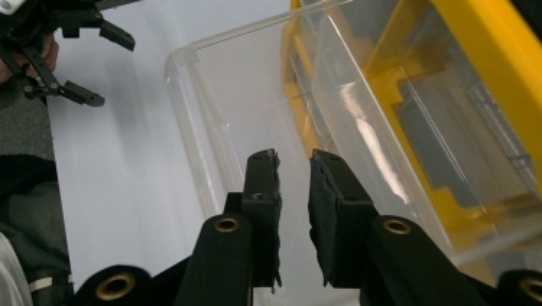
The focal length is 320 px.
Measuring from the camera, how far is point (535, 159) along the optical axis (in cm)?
10.8

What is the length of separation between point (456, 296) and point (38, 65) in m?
0.383

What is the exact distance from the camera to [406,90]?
0.216 m

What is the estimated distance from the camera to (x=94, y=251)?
380mm

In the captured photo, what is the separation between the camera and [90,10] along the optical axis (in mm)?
341

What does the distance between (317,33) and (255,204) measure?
0.113 meters

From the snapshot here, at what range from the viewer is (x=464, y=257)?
104mm

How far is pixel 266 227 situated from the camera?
7.7 centimetres

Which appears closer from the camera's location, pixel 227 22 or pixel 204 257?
pixel 204 257

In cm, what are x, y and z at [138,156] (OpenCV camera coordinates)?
(-18.3, 0.5, 42.6)

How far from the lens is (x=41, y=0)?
0.313 meters

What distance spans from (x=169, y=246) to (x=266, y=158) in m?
0.326

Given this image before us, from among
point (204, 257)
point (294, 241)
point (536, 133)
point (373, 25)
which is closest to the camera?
point (204, 257)

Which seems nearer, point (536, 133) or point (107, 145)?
point (536, 133)

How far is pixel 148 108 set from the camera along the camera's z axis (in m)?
0.451

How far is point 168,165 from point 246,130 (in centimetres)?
11.7

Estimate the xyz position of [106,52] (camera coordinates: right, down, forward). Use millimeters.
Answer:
(-257, -157, 478)

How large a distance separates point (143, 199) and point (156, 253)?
0.071 meters

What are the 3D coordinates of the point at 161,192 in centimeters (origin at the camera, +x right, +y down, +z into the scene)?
(-14.5, 5.2, 40.9)

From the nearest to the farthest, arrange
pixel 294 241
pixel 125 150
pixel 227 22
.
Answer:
1. pixel 294 241
2. pixel 125 150
3. pixel 227 22

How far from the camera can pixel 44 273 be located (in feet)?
1.439

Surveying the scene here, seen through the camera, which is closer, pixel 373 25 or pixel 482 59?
pixel 482 59

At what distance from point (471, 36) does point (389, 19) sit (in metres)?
0.061
